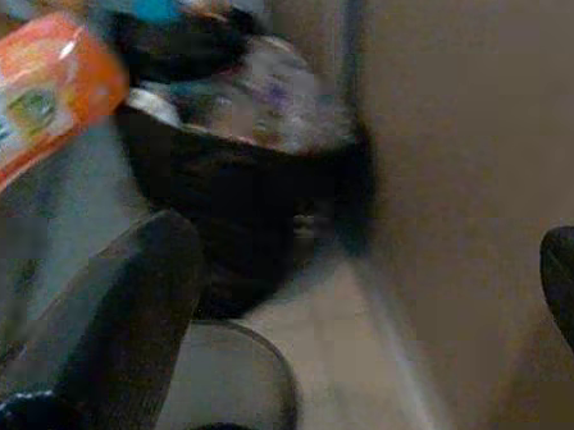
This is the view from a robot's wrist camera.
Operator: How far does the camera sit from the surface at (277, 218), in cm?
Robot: 90.3 cm.
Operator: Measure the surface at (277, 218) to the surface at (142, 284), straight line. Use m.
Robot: 0.827 m.
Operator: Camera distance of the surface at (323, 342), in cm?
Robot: 92.3 cm.
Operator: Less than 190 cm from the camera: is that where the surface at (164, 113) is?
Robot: Yep.
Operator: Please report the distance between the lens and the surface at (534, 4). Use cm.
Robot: 42.5 cm.
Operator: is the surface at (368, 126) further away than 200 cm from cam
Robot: Nope.
